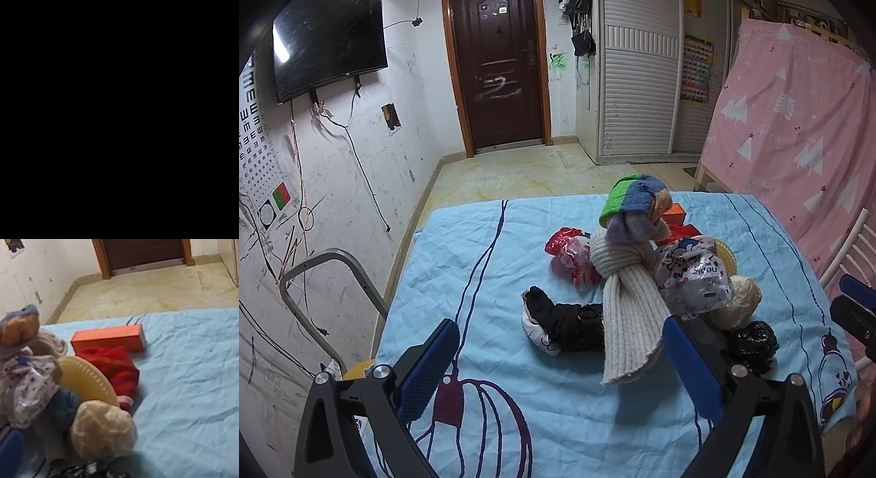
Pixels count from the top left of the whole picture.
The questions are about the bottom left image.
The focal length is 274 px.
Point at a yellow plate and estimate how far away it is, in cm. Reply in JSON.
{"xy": [87, 380], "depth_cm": 22.2}
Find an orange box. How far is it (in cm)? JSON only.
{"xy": [108, 339], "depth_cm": 32.5}
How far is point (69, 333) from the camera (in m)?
0.40
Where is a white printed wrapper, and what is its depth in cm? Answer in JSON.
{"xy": [31, 389], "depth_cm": 20.2}
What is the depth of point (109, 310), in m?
2.09
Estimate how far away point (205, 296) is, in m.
1.95
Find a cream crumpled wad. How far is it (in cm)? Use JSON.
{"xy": [104, 431], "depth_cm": 19.3}
